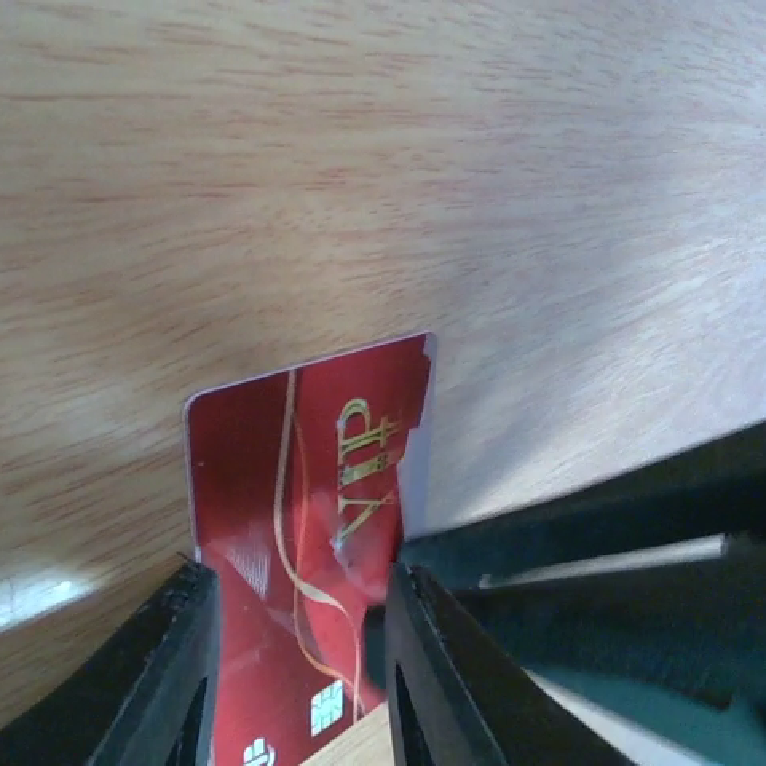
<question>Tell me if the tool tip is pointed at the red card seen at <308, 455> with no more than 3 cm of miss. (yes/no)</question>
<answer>yes</answer>
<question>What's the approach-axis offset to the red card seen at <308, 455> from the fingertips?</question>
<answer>To be level with the red card seen at <308, 455>, the gripper must still advance 0.7 in.</answer>
